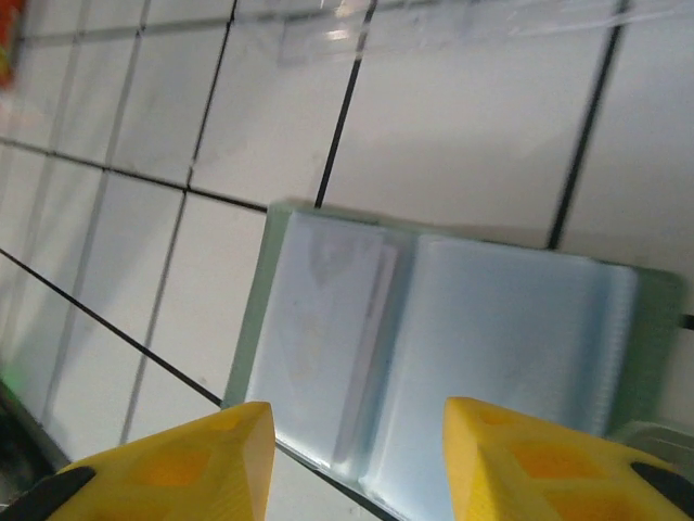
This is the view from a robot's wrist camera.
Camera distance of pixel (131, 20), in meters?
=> 0.309 m or so.
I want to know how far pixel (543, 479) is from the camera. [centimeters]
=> Around 5.9 cm.
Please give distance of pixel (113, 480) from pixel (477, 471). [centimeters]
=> Best guess: 5.6 cm.
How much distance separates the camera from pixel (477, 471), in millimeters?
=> 69 mm or so.
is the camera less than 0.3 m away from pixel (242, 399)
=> Yes.
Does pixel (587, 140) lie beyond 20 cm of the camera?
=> No.
